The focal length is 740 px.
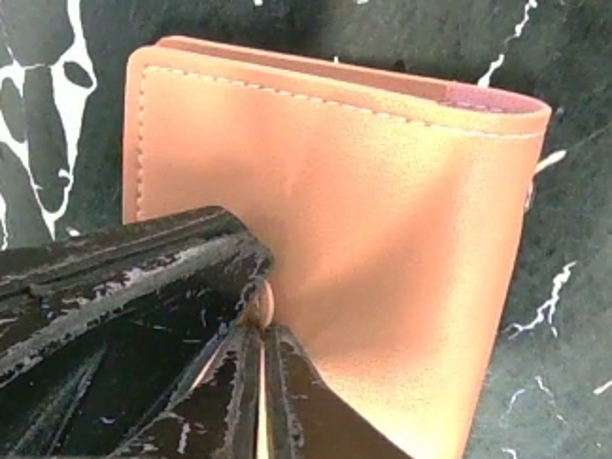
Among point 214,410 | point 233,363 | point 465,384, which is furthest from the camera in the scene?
point 465,384

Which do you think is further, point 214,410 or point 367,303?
point 367,303

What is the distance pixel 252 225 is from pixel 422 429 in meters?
0.051

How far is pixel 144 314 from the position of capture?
119mm

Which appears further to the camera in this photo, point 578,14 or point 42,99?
point 42,99

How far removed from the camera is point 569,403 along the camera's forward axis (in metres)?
0.153

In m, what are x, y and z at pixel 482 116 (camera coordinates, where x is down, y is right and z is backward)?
(-0.018, 0.028, -0.121)

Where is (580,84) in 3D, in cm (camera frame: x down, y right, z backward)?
(-2.5, 4.7, -12.9)

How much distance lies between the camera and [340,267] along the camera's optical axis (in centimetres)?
13.7

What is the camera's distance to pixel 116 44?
150 millimetres

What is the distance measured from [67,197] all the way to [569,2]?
4.39 inches

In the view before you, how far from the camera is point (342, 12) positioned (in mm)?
136

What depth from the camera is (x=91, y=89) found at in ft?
0.511

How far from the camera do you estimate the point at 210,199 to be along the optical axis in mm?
142

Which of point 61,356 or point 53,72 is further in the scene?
point 53,72

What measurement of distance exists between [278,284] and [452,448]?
0.048m

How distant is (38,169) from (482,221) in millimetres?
100

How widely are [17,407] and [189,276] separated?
34mm

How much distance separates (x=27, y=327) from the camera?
0.102 m

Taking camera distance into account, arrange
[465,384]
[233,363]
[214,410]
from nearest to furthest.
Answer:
1. [214,410]
2. [233,363]
3. [465,384]

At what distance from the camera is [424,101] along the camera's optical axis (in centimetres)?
12.5

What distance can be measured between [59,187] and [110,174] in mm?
14

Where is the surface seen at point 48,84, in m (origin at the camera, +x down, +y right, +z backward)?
(-0.031, -0.056, -0.158)
